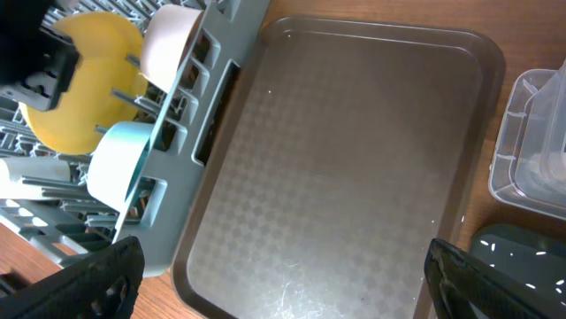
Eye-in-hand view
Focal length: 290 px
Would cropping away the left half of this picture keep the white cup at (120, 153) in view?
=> no
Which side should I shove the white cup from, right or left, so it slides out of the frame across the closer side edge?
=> right
